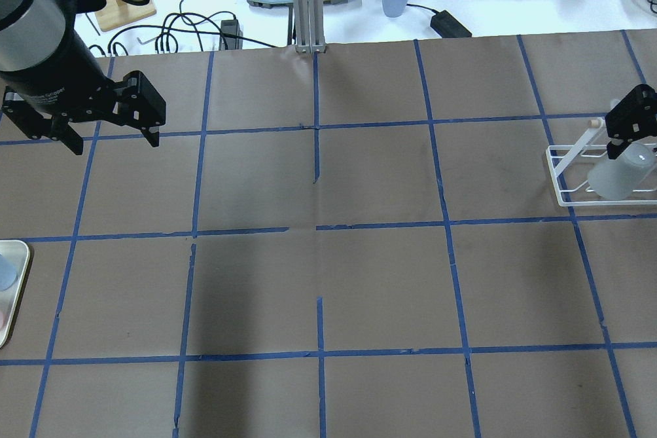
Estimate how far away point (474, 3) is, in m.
1.216
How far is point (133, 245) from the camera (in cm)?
89.3
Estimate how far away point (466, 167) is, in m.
0.919
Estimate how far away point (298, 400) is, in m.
0.756
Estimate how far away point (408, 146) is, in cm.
94.7
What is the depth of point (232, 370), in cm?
78.1
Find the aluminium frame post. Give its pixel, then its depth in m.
(309, 14), 0.971 m
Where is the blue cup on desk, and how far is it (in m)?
(393, 8), 1.185 m
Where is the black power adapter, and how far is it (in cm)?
(445, 25), 115.5 cm
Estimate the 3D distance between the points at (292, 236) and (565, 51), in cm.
75.6
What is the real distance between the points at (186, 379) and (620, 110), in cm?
72.0
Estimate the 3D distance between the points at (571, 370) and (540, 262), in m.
0.191
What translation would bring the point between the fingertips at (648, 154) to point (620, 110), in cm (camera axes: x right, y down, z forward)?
-7.8, -3.5, -6.4
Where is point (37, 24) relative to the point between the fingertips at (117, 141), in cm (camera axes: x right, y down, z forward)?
2.0, -5.0, -19.3
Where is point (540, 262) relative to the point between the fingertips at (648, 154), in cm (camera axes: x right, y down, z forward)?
1.2, 14.7, 28.0
